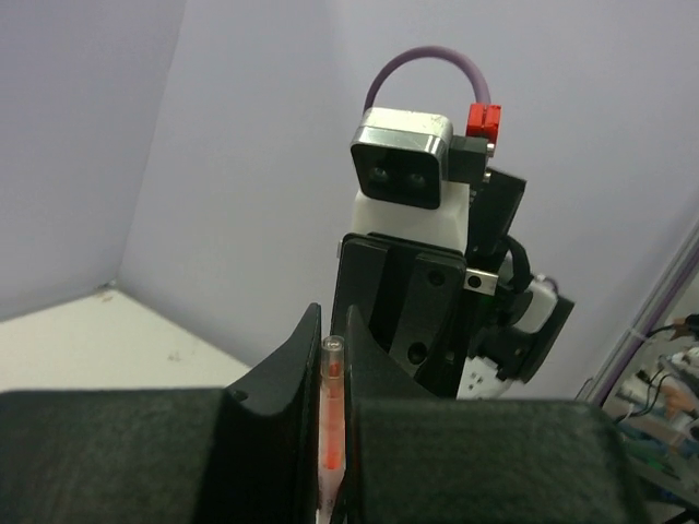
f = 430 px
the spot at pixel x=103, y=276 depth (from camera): 0.98m.
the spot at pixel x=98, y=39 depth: 0.71m.
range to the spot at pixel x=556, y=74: 0.70m.
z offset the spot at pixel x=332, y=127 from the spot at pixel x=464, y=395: 0.27m.
